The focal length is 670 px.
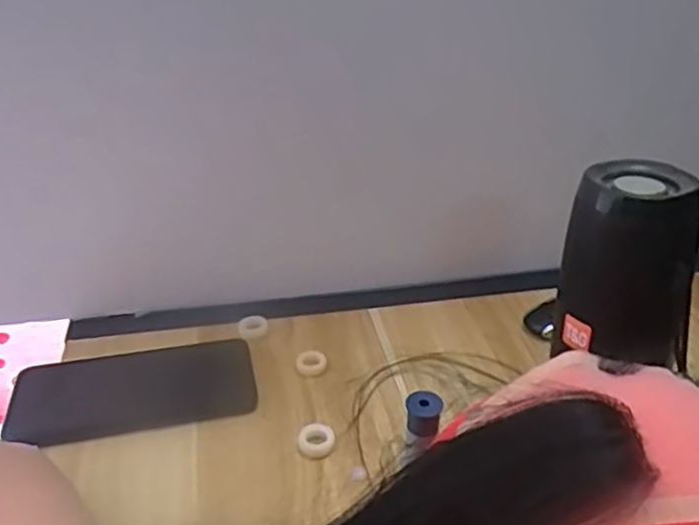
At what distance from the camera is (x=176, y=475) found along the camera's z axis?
1.346 feet

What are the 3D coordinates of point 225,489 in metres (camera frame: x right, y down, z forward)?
(-0.073, 0.134, 0.399)

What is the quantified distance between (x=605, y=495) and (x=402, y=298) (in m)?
0.338

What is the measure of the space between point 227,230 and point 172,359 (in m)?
0.109

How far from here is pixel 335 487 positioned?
406mm

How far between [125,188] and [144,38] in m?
0.186

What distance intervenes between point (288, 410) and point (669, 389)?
0.822ft

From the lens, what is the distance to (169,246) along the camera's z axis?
1.653 ft

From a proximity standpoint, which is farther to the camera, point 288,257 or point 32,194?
point 288,257

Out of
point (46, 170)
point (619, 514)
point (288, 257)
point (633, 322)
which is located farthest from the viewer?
point (288, 257)

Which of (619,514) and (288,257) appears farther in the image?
(288,257)

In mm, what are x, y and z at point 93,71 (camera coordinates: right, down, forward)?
(-112, -84, 294)

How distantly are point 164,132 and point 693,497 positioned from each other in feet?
0.998

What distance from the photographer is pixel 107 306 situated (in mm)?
558

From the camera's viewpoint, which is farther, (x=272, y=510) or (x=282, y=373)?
(x=282, y=373)

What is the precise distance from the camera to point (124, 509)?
15.32 inches

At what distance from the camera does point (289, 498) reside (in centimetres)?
39.5

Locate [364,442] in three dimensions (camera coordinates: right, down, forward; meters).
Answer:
(0.010, 0.118, 0.442)

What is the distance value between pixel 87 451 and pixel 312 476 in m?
0.147

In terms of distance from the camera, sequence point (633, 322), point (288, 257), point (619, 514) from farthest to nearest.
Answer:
point (288, 257)
point (633, 322)
point (619, 514)

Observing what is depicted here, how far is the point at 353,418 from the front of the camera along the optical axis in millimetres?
457

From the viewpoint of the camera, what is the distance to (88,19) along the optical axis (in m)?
0.239

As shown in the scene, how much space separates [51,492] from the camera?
0.320 metres
